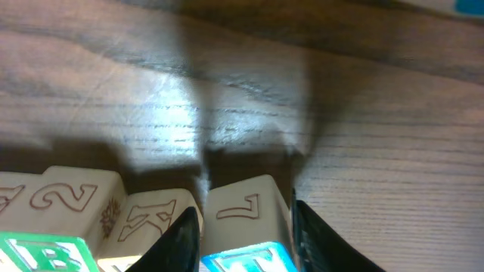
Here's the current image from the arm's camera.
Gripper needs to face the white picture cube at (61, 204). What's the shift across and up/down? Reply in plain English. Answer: The alignment correction needed for the white picture cube at (61, 204) in the gripper frame is 2.6 inches to the left and 0.4 inches up.
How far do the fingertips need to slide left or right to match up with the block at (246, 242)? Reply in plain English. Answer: The TCP must translate sideways to align with the block at (246, 242), by 0.1 inches to the right.
